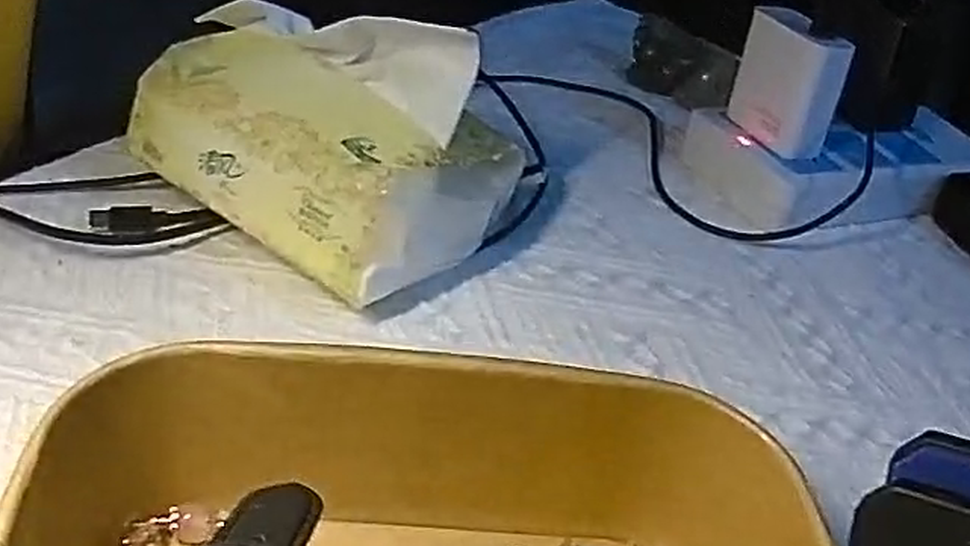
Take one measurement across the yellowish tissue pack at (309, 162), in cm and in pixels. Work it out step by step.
Real span ≈ 8.8 cm
Edges: (257, 240), (406, 21)
Span in pixels = √((406 − 257)² + (240 − 21)²) = 265 px
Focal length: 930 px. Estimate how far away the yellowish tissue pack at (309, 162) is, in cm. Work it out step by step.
Distance from the camera = focal length × real span ÷ span in pixels = 930 × 8.8 ÷ 265 = 30.9 cm
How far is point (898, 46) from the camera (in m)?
0.389
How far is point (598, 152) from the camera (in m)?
0.418
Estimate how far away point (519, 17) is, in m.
0.540
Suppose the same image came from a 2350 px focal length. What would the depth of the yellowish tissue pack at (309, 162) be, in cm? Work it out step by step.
Distance from the camera = focal length × real span ÷ span in pixels = 2350 × 8.8 ÷ 265 = 78.0 cm
